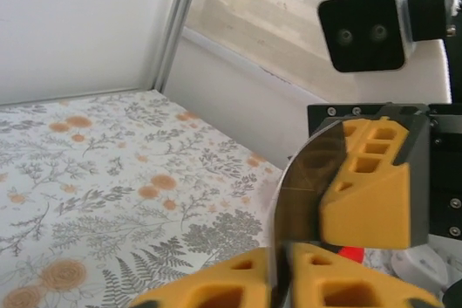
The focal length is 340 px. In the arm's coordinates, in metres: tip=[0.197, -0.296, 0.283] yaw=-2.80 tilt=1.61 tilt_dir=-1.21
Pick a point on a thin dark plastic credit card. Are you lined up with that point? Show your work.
Thin dark plastic credit card: pixel (302, 182)
Going straight down, the gripper lands at: (282, 262)
Gap right in the image ≈ 0.001 m
Gap up in the image ≈ 0.025 m
Image right, in the arm's axes = (cos(yaw), sin(yaw)) = (cos(-2.80), sin(-2.80)) = (-0.942, -0.335)
Image up, in the arm's axes = (-sin(yaw), cos(yaw)) = (0.335, -0.942)
Move = gap right × image right + gap up × image up = 0.001 × (-0.942, -0.335) + 0.025 × (0.335, -0.942) = (0.007, -0.024) m
New position = tip + move = (0.197, -0.296) + (0.007, -0.024) = (0.204, -0.320) m
Length of the move = √(0.007² + (-0.024)²) = 0.025 m
Lined up (within 0.02 m)? 0.025 ≥ 0.02, so no
